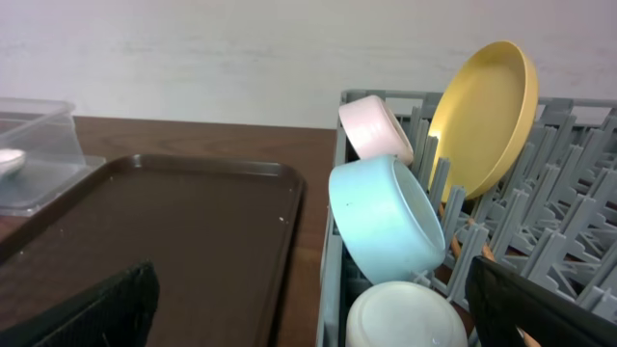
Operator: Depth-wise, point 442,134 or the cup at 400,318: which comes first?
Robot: the cup at 400,318
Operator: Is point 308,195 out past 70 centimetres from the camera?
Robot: no
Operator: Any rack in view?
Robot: yes
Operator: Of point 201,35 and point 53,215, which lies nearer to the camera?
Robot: point 53,215
